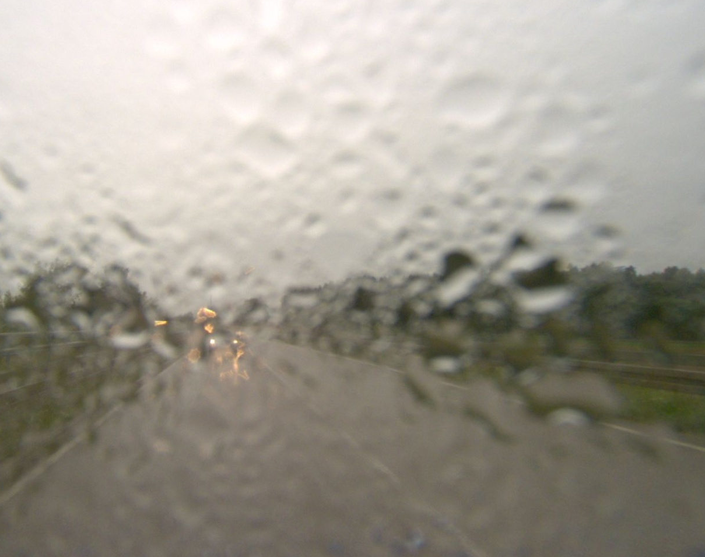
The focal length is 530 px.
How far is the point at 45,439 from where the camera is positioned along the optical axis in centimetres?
638

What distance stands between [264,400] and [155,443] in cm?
415

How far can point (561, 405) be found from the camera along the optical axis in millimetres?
10202

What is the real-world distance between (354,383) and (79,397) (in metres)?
6.93

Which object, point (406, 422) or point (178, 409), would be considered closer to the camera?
point (406, 422)

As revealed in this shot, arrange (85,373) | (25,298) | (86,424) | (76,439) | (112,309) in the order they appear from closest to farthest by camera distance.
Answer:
1. (76,439)
2. (86,424)
3. (85,373)
4. (25,298)
5. (112,309)

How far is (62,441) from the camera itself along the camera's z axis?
6696 mm

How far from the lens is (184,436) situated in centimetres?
742

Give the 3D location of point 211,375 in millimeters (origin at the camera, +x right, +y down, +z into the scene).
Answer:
(-4619, 3100, 16351)

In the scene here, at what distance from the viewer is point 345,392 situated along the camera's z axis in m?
12.3

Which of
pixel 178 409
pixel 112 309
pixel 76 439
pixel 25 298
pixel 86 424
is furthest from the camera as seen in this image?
pixel 112 309

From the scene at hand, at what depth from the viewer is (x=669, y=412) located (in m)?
8.34

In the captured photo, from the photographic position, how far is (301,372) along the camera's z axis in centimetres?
1732

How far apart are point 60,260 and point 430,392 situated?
23928mm

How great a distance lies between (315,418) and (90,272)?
25845 mm

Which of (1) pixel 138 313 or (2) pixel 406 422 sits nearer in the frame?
(2) pixel 406 422

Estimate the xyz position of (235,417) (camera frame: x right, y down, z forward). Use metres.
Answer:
(-2.10, 2.43, 8.96)

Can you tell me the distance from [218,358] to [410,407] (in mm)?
17275

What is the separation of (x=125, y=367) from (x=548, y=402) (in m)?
9.95

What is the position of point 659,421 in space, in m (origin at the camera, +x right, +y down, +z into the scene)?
(3.98, 1.98, 8.21)

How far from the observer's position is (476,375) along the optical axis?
13.7 meters

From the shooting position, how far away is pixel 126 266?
45383mm

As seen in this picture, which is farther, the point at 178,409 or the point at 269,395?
the point at 269,395
